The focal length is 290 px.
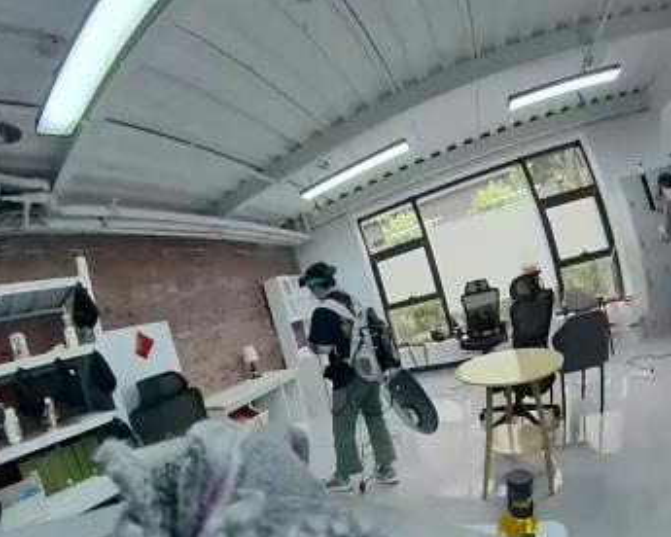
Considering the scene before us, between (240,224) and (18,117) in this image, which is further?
(240,224)

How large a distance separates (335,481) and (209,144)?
304.5 cm

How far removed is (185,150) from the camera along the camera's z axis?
2398 millimetres

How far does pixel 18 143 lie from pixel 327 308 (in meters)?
2.412

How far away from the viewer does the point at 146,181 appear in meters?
2.493

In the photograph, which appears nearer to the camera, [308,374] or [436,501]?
[436,501]

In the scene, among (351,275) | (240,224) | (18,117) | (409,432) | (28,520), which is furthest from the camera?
(351,275)

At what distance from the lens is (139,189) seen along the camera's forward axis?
8.301ft

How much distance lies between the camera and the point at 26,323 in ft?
4.439

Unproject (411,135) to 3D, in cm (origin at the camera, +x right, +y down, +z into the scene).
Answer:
(96.7, -163.6, 374.7)

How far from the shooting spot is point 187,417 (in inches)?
59.55

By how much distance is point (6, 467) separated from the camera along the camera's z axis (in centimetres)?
80.0

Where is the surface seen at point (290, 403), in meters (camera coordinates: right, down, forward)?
(-0.456, 1.524, 3.094)

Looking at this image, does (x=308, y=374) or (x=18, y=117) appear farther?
(x=308, y=374)

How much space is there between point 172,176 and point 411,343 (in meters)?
4.184

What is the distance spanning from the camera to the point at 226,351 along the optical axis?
10.383 feet

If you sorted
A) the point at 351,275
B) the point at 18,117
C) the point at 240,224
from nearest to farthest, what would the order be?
the point at 18,117, the point at 240,224, the point at 351,275

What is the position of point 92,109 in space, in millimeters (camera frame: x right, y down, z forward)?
(-1265, -1004, 1273)

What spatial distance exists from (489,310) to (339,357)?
2.971 metres

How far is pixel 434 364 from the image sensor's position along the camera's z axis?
14.787 feet

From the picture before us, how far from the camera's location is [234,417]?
228.0 centimetres

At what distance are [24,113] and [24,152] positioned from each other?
0.385 m

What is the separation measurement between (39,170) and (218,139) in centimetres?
152.9
